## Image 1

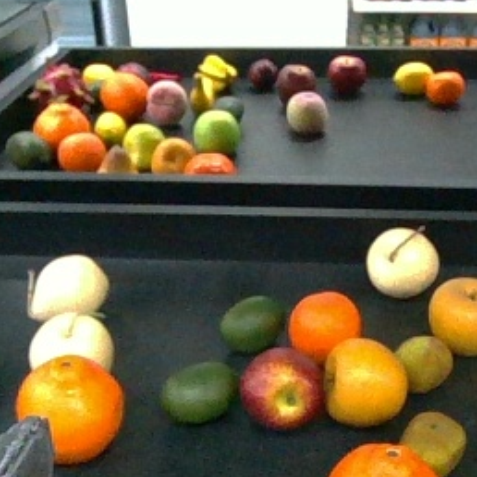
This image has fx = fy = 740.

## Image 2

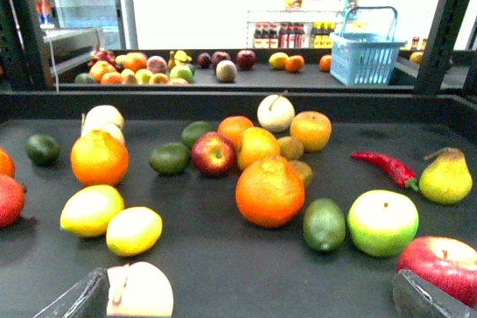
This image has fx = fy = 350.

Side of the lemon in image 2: left.
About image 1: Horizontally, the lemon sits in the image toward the right.
